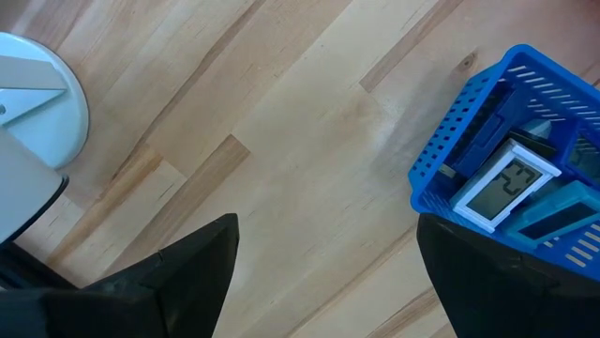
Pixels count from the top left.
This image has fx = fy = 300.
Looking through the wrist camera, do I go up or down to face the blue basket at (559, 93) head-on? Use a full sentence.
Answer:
For the fingers to point right at the blue basket, the wrist-cam view says move up.
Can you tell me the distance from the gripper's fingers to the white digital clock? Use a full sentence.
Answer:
The separation between the fingertips and the white digital clock measures 16.7 centimetres.
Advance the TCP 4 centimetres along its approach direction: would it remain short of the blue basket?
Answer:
yep
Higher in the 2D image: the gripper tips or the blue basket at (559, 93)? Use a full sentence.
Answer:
The blue basket at (559, 93) is higher in the 2D image.
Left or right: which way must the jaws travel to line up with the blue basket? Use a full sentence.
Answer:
In the photo, the blue basket is found to the right of the gripper.
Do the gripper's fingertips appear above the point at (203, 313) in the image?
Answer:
Yep.
